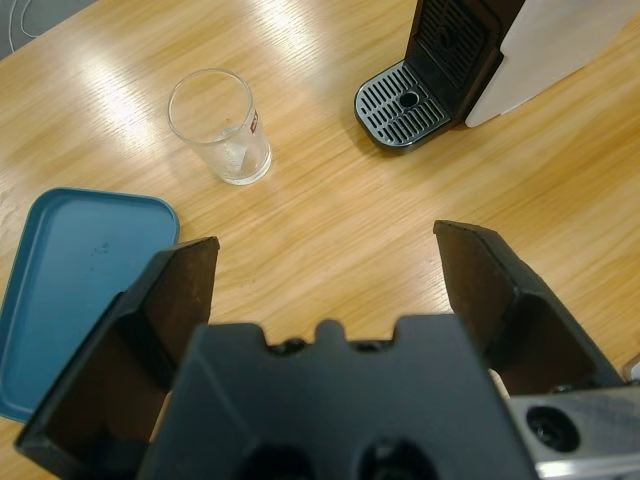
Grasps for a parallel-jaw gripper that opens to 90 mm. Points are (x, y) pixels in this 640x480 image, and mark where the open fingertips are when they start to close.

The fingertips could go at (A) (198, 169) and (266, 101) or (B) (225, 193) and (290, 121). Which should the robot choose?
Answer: A

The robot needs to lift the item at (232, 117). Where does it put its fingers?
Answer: [[176, 148], [261, 97]]

